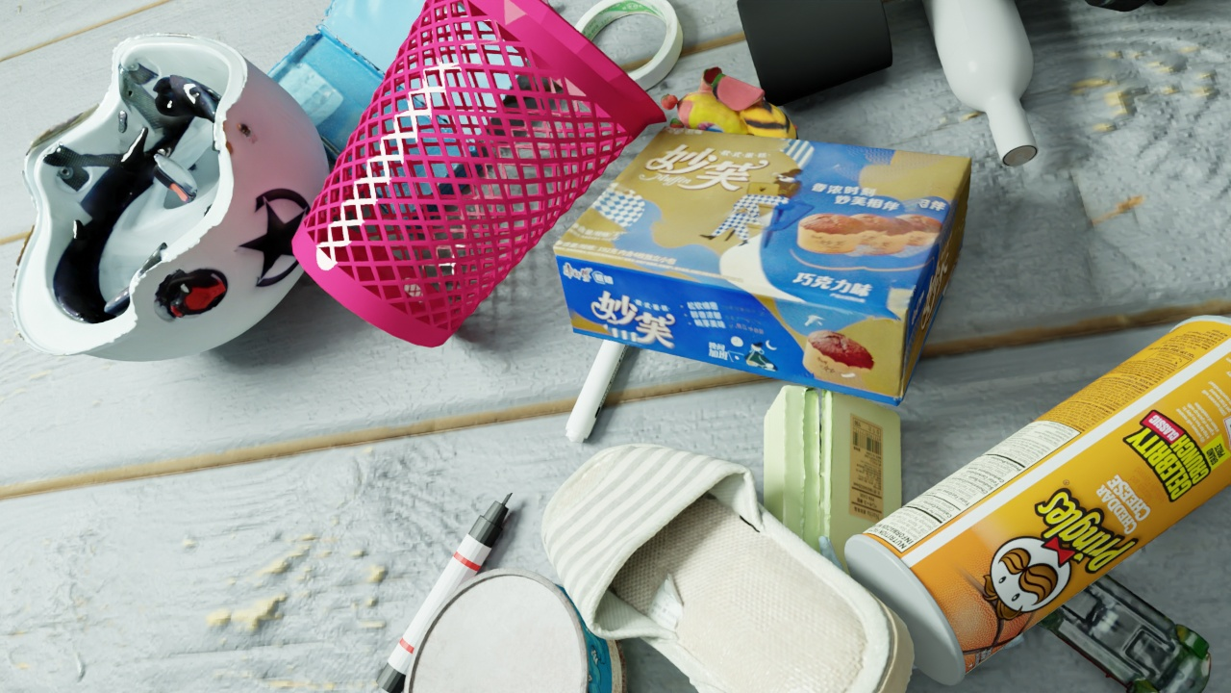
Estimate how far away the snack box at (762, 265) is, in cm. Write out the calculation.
Edge pixels: (565, 231), (936, 312)
True span ≈ 22.9 cm
Span in pixels = √((936 - 565)² + (312 - 231)²) = 380 px
Focal length ≈ 880 px
Distance = focal length · true span / span in pixels = 880 · 22.9 / 380 = 53.0 cm
